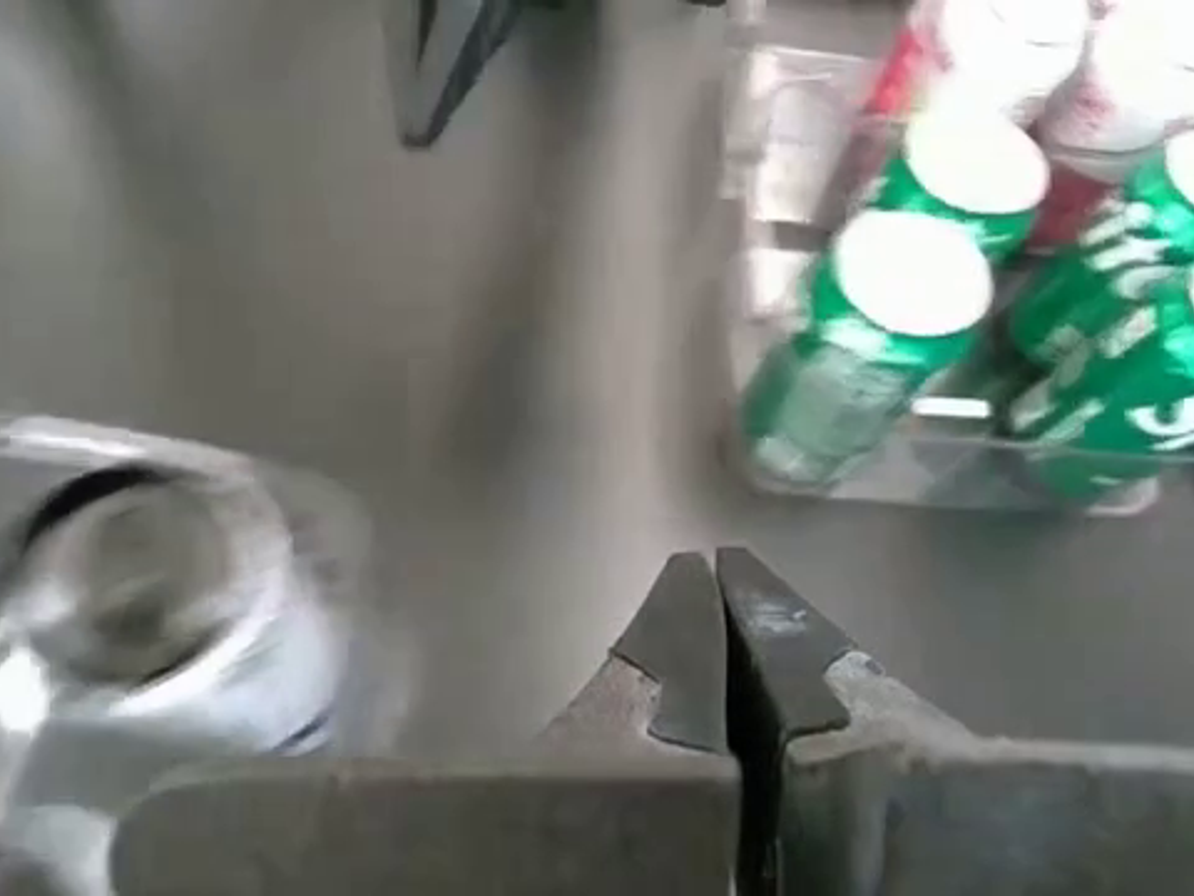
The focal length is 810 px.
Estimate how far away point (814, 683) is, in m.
0.069
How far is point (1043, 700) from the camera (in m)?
0.357
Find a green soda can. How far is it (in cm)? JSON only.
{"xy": [896, 287], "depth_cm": 29.3}
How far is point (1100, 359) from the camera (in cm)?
33.5
